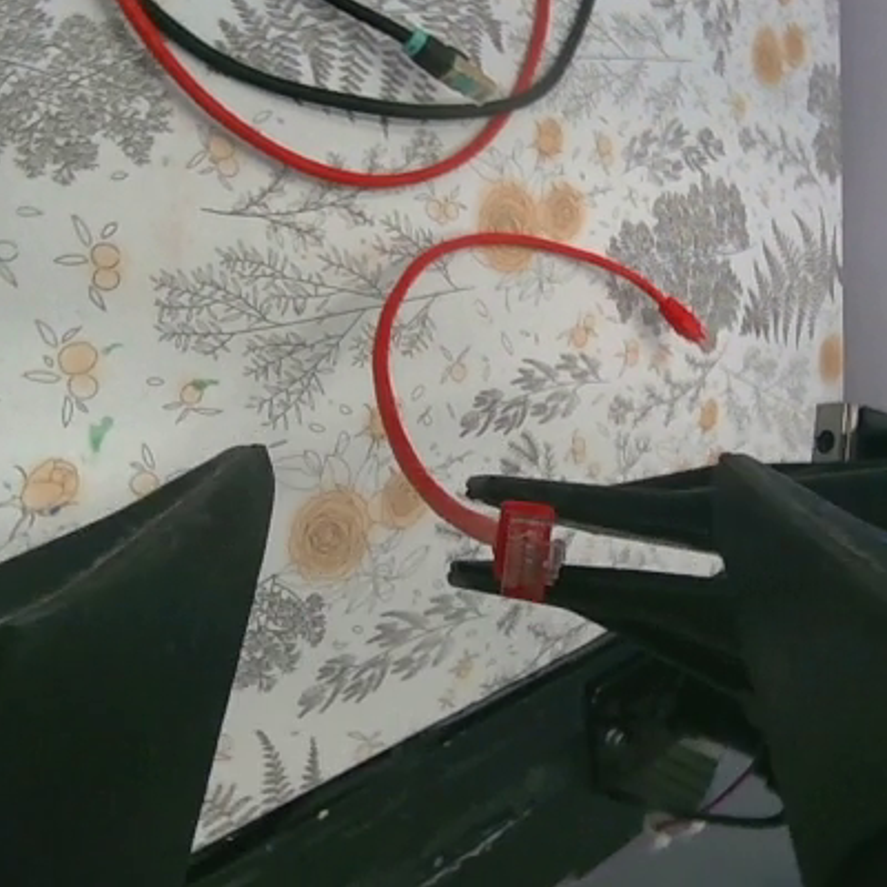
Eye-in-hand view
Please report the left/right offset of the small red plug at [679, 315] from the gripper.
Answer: Seen from the wrist camera, the small red plug at [679, 315] is offset from the fingertips by 110 millimetres right.
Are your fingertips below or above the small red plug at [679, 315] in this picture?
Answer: In the picture, the fingertips are below the small red plug at [679, 315].
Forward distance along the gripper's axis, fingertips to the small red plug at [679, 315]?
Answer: Looking down the gripper's axis, the fingertips are behind the small red plug at [679, 315] by 280 millimetres.
